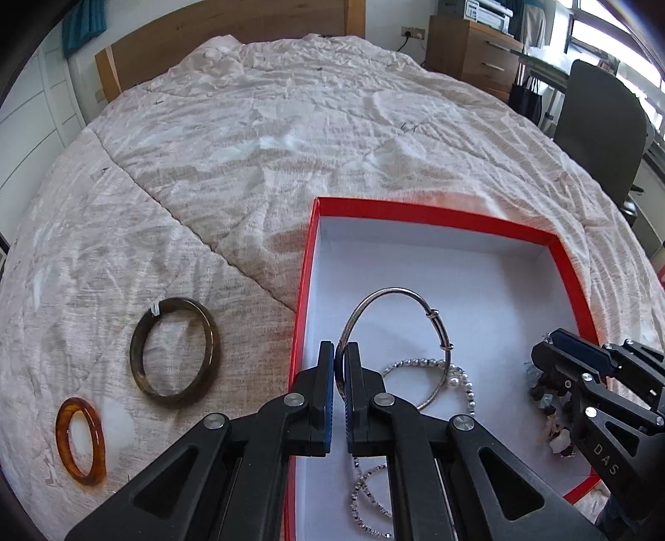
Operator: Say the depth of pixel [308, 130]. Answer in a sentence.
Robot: The range from the camera to pixel [308, 130] is 0.292 m.
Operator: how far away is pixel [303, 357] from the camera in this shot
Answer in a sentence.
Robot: Relative to the camera, pixel [303, 357] sits at a depth of 0.121 m.
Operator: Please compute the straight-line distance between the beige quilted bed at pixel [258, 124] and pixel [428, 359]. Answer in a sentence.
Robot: The actual distance between the beige quilted bed at pixel [258, 124] and pixel [428, 359] is close to 0.366 m.
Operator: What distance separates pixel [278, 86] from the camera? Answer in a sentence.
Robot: The picture puts pixel [278, 86] at a depth of 0.442 m.
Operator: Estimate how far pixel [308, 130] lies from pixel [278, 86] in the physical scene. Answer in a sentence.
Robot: As the crow flies, pixel [278, 86] to pixel [308, 130] is 0.302 m.
